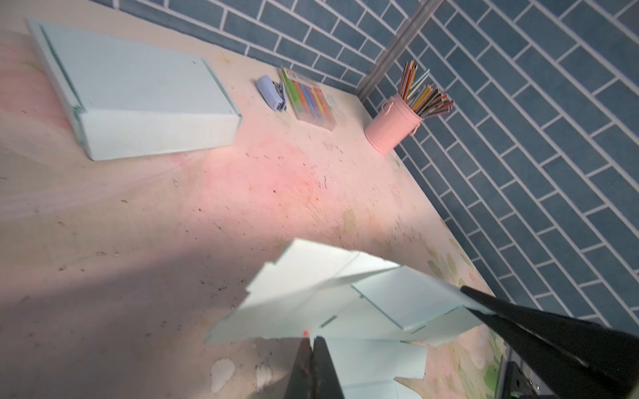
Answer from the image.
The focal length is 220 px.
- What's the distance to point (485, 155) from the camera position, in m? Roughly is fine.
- Close to 0.59 m.
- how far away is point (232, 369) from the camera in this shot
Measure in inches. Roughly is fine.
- 7 in from the camera.
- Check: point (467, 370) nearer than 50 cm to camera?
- Yes
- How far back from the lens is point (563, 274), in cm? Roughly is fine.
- Around 52 cm.
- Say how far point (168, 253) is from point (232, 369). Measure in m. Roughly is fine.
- That's roughly 0.11 m.
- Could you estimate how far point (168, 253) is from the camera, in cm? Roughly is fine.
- I'd estimate 20 cm.
